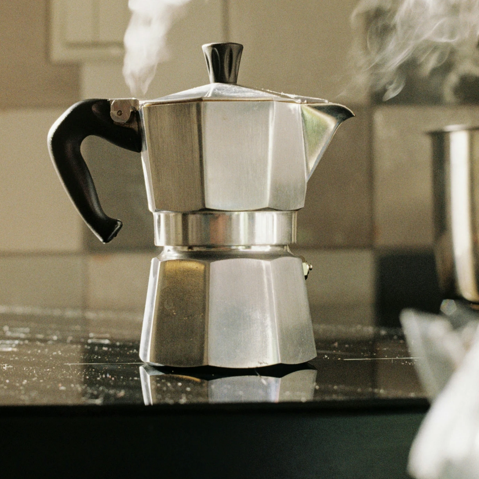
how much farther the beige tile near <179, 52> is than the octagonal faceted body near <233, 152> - 235 mm
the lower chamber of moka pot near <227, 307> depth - 516 mm
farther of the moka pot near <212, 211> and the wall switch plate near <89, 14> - the wall switch plate
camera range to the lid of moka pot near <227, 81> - 561 mm
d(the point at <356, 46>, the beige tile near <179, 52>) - 134 mm
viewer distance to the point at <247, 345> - 514 mm
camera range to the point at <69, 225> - 760 mm
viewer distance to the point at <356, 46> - 767 mm
